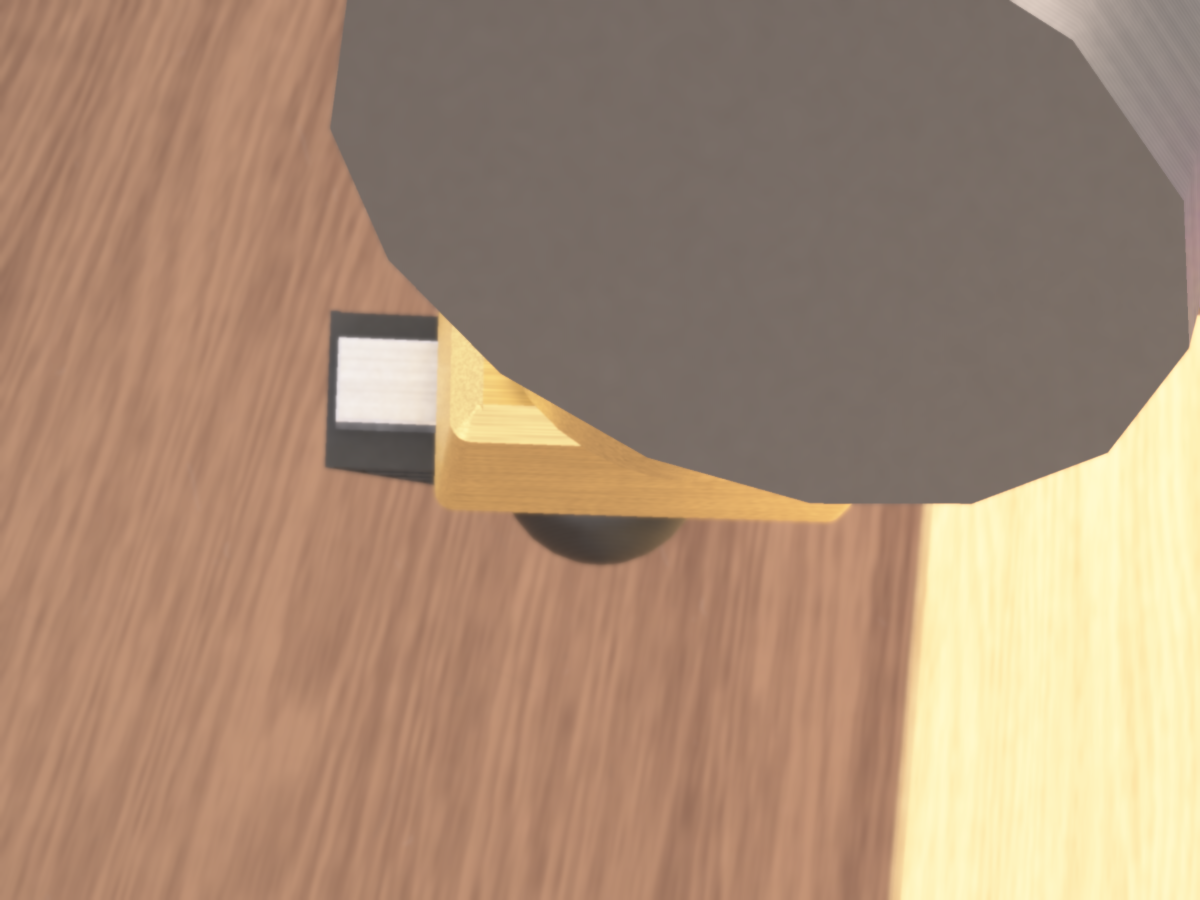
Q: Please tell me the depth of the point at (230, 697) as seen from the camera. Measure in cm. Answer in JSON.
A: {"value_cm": 142.8}
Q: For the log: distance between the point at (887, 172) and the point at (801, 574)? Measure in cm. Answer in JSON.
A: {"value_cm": 130.0}
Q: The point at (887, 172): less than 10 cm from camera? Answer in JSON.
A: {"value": false}
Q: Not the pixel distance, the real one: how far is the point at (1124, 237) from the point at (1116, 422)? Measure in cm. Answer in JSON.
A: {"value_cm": 2.4}
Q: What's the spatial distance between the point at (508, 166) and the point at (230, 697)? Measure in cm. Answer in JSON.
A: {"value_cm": 127.0}
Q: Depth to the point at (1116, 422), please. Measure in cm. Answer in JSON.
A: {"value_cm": 19.4}
